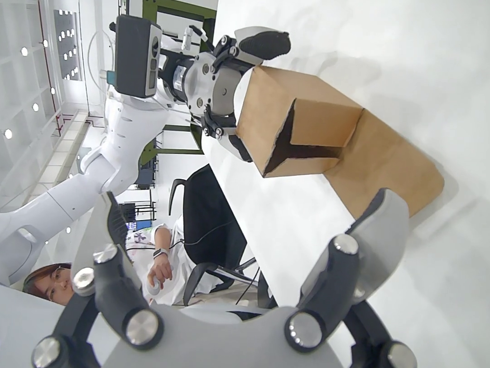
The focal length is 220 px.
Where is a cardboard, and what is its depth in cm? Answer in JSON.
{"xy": [296, 125], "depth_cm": 18.1}
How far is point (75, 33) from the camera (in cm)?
434.6
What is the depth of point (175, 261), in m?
0.877
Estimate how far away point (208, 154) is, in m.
0.662
